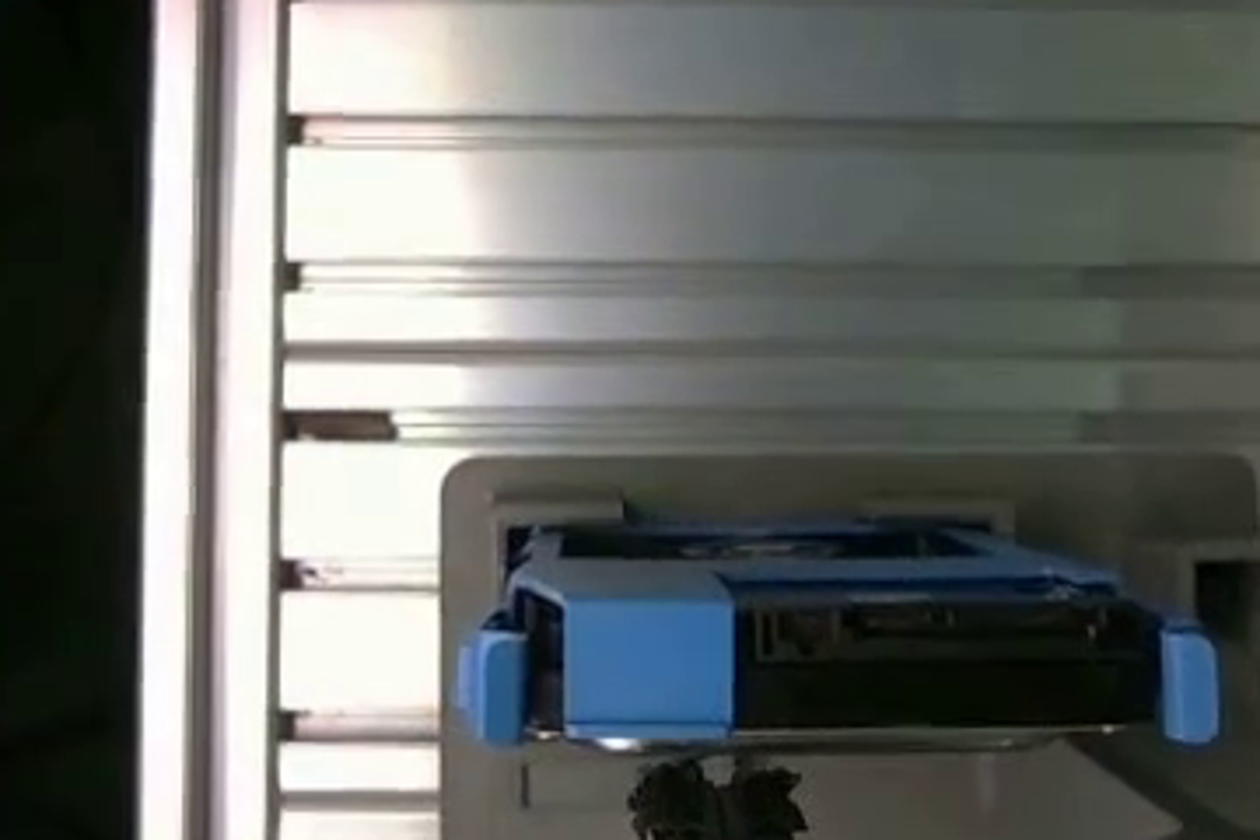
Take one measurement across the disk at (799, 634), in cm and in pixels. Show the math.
Physical size ~ 11.2 cm
Opposite edges: (470, 637), (1201, 632)
Size in pixels = sqrt((1201 - 470)**2 + (637 - 632)**2) = 731 px
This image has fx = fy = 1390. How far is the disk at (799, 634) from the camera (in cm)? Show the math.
Depth = focal length * physical size / size in pixels = 1390 * 11.2 / 731 = 21.3 cm
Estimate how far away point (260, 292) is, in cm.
37.1
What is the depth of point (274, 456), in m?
0.371
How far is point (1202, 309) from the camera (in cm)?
37.6
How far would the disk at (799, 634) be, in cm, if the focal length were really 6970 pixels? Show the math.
Depth = focal length * physical size / size in pixels = 6970 * 11.2 / 731 = 106.8 cm
